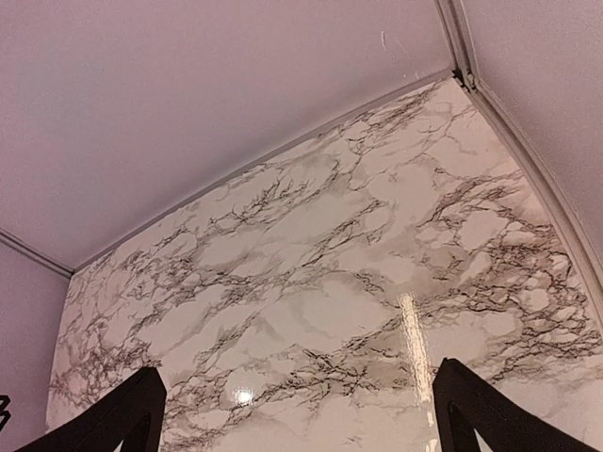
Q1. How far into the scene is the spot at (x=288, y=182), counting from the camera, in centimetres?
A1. 50.0 centimetres.

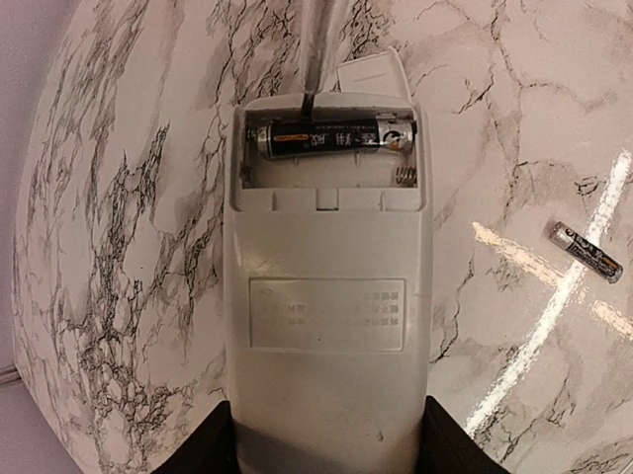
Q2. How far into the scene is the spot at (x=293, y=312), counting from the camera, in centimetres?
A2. 7.9 centimetres.

